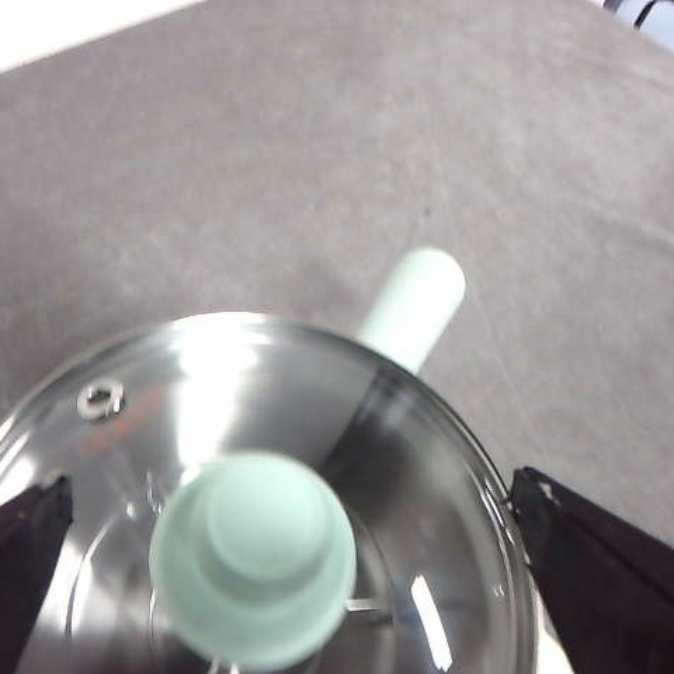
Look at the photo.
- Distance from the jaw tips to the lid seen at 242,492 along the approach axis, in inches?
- approximately 0.6 inches
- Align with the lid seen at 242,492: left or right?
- left
